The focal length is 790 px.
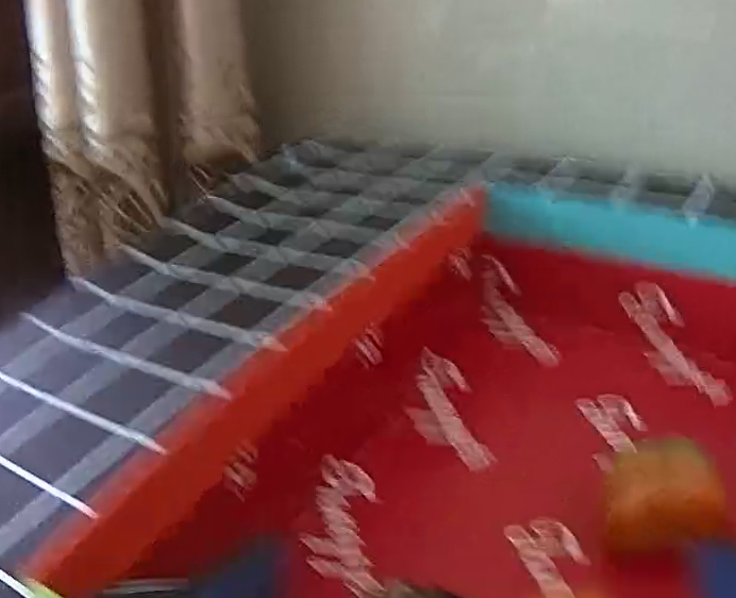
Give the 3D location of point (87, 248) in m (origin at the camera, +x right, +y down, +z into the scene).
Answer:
(-0.231, -0.043, 0.625)

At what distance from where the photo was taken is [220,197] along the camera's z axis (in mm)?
510

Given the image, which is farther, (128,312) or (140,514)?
(128,312)

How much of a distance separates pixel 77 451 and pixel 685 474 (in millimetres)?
211

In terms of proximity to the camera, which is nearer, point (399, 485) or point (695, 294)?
point (399, 485)

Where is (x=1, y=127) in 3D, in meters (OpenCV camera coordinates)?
(-0.321, -0.150, 0.627)

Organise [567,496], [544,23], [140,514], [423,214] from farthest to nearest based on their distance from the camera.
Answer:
[544,23] > [423,214] > [567,496] > [140,514]

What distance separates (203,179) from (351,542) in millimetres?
447

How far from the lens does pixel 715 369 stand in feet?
0.920

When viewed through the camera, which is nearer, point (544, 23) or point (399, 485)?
point (399, 485)

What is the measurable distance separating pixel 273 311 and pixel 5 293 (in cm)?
44.0

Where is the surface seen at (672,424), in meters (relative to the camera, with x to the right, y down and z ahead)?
(0.104, 0.043, 0.256)

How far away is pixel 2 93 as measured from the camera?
0.641 metres

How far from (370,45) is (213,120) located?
135 mm

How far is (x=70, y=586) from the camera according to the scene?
152 mm

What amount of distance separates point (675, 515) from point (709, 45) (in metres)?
0.379

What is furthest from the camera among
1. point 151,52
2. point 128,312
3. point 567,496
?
point 151,52

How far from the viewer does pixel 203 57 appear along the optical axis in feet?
1.907

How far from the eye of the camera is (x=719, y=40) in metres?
0.459

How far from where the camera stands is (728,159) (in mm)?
485

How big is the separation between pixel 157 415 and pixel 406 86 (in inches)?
15.03

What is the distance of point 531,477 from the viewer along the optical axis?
24.0 centimetres

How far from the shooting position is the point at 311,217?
18.15 inches
